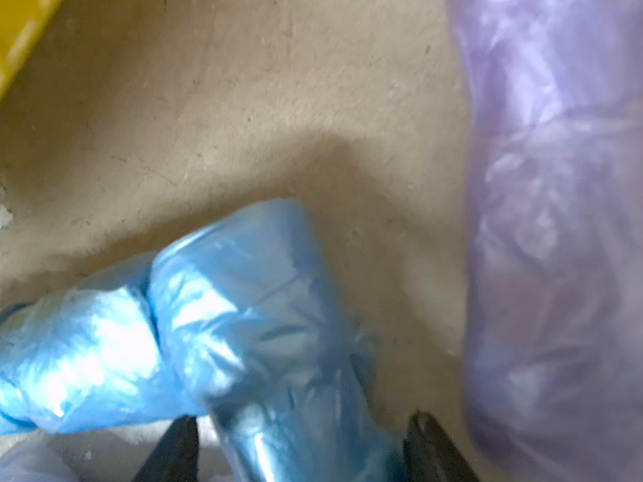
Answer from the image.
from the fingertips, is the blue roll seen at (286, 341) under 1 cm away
no
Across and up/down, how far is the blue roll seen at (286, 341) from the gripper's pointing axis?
left by 0.3 cm, then up by 2.1 cm
